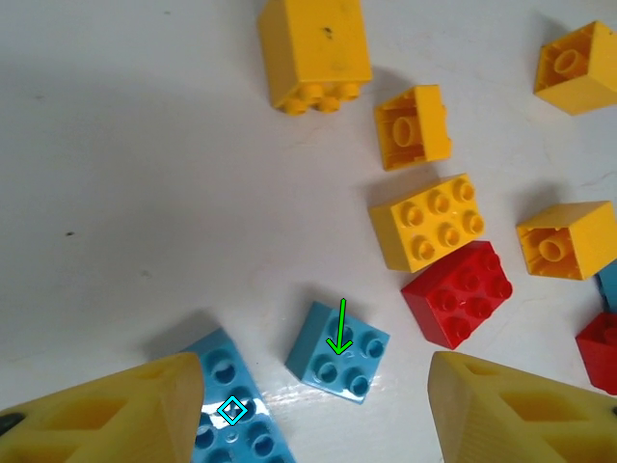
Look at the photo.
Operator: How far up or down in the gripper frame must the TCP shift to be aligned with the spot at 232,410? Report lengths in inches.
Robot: Down: 1.7 inches.
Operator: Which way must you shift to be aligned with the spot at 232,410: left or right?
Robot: Left.
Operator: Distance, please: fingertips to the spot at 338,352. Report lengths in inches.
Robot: Roughly 2.5 inches.
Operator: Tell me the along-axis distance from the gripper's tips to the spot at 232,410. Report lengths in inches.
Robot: Roughly 0.9 inches.
